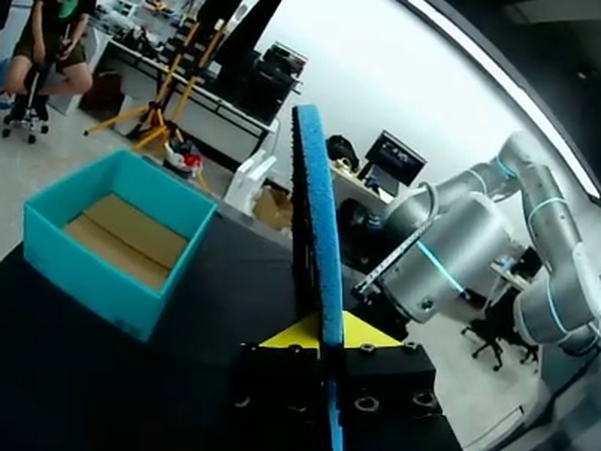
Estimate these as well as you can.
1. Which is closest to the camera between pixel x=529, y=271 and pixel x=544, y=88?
Pixel x=544, y=88 is closer.
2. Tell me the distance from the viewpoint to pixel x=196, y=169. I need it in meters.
Somewhere near 2.29m.
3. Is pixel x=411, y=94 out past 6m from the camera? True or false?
false
